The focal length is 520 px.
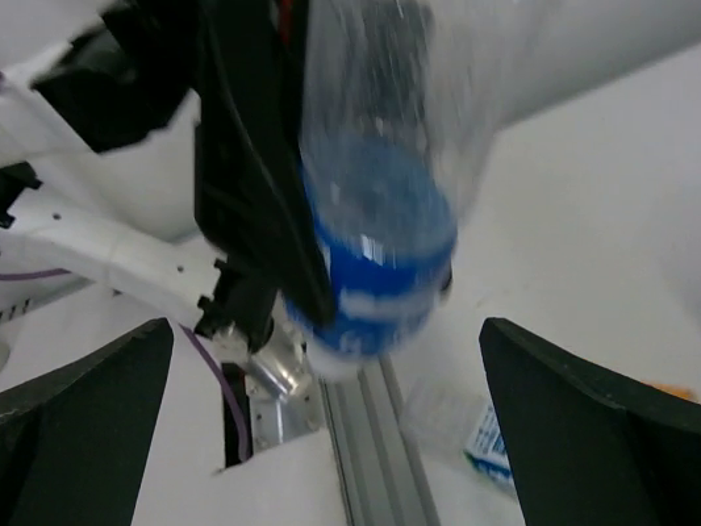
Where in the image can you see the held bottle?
(384, 221)

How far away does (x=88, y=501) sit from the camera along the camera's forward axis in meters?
0.098

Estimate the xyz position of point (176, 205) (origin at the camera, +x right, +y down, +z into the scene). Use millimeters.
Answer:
(-291, -96, 853)

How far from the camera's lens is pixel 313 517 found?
497 millimetres

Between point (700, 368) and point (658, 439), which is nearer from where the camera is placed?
point (658, 439)

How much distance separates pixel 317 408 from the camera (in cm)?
56.8

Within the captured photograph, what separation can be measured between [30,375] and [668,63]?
1039mm

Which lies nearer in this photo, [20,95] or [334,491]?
[20,95]

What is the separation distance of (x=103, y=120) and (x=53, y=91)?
3.4 centimetres

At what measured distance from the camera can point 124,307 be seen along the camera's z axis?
80.4 cm

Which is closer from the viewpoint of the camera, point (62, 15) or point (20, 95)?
point (20, 95)

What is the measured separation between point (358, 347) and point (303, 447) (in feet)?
1.273

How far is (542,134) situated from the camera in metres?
0.716

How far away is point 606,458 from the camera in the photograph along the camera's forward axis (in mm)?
84

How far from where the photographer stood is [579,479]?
94mm

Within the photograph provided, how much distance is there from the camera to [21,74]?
1.058 feet

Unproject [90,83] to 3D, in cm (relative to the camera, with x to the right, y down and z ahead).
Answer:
(-14.1, -9.7, 27.1)

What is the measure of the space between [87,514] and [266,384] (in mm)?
486
